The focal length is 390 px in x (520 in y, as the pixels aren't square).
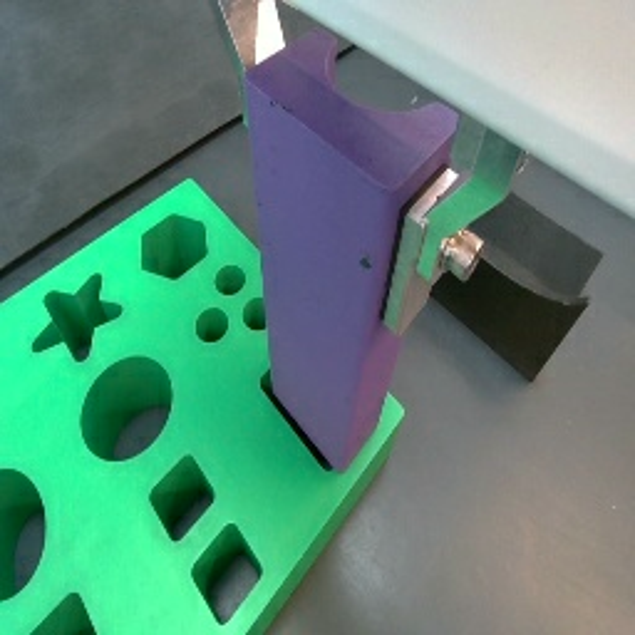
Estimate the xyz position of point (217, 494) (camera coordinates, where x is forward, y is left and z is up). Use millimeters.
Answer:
(204, 49, -69)

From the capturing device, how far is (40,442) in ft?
0.700

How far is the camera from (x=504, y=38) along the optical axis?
0.062 metres

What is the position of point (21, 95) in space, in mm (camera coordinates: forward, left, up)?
(329, 247, 144)

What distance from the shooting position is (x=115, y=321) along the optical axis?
0.828 feet

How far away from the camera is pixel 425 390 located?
0.294 metres

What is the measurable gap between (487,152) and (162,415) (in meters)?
0.245

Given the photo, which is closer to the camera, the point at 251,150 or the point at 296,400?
the point at 251,150

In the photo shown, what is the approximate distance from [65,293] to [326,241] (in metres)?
0.219

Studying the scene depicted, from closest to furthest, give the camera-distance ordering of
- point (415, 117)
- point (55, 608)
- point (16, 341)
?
point (415, 117) < point (55, 608) < point (16, 341)

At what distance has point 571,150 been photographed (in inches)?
2.41

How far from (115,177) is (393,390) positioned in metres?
0.304

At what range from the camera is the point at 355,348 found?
0.143m

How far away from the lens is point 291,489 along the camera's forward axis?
8.13 inches

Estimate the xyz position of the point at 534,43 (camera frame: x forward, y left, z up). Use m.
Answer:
(0.060, -0.035, 0.032)

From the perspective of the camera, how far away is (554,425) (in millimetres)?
284

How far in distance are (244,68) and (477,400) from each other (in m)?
0.247

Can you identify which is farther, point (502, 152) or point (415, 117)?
point (415, 117)

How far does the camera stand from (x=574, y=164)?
62mm

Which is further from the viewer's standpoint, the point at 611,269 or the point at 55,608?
the point at 611,269

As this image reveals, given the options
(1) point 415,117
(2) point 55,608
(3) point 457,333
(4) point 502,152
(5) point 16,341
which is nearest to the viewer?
(4) point 502,152

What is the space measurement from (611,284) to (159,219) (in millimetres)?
396

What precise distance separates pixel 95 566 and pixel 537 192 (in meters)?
0.454
